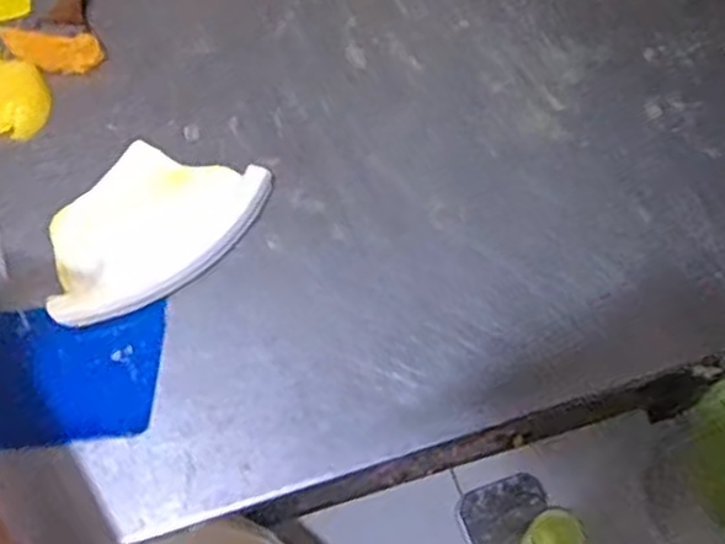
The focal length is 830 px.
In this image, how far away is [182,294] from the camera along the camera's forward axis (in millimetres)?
547

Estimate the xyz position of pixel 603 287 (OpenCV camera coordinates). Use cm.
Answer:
(16.2, 1.0, 56.8)

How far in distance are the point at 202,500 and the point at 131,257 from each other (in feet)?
0.55

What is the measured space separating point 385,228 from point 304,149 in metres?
0.09

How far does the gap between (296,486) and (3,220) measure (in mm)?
274

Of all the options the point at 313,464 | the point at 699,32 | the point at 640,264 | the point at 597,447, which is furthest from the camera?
the point at 597,447

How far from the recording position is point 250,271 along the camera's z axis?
0.56 m

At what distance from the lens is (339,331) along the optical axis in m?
0.55

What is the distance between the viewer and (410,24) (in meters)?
0.67

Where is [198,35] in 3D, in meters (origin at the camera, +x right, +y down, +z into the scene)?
(-0.130, -0.188, 0.653)

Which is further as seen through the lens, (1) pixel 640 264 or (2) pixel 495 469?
(2) pixel 495 469

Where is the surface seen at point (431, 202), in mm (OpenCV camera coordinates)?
(49, -50, 591)

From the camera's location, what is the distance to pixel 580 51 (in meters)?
0.65

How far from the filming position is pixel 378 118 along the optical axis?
2.037 feet

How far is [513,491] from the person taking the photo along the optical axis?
4.476 ft

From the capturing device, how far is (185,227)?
0.56m

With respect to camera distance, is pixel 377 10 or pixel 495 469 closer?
pixel 377 10

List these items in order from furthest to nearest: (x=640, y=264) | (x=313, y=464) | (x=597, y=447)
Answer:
1. (x=597, y=447)
2. (x=640, y=264)
3. (x=313, y=464)

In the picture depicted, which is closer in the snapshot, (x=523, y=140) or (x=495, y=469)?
(x=523, y=140)

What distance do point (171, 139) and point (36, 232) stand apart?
0.12m

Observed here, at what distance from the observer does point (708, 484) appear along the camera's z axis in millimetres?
1306

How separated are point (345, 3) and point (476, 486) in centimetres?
91.9

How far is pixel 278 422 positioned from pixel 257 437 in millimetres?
16
